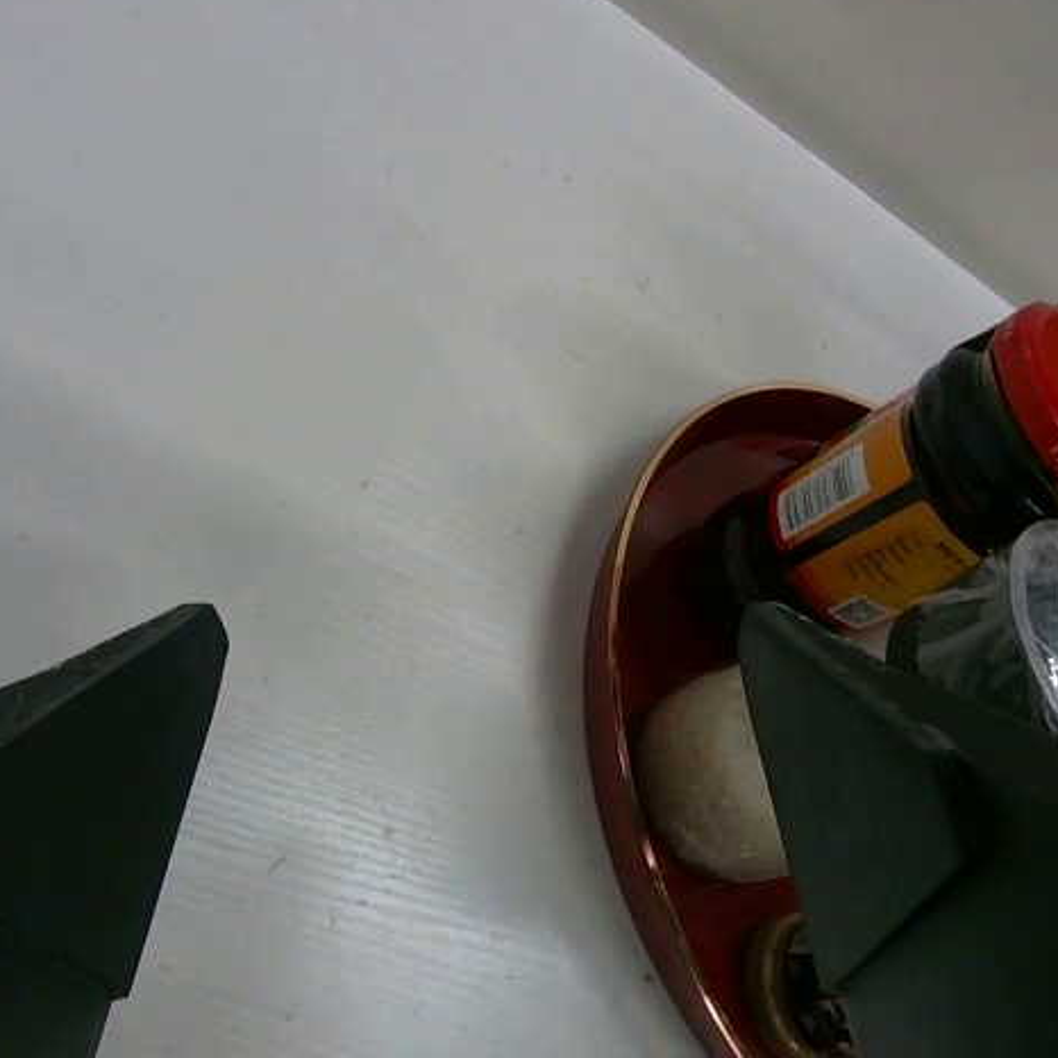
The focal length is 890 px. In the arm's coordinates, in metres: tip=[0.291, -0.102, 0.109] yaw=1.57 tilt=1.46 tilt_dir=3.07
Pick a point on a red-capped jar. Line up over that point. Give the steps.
Red-capped jar: at (1034, 423)
Going straight down, the gripper lands at: (282, 769)
Offset right in the picture ≈ 0.131 m
Offset up in the picture ≈ 0.069 m
Picture right, in the arm's axes = (cos(yaw), sin(yaw)) = (cos(1.57), sin(1.57)) = (0.001, 1.000)
Picture up, in the arm's axes = (-sin(yaw), cos(yaw)) = (-1.000, 0.001)
Move = offset right · picture right + offset up · picture up = 0.131 · (0.001, 1.000) + 0.069 · (-1.000, 0.001) = (-0.069, 0.131) m
Target = tip + move = (0.291, -0.102) + (-0.069, 0.131) = (0.222, 0.029) m
Distance to move = √((-0.069)² + 0.131²) = 0.148 m
Already lined up (within 0.02 m)? 0.148 ≥ 0.02, so no
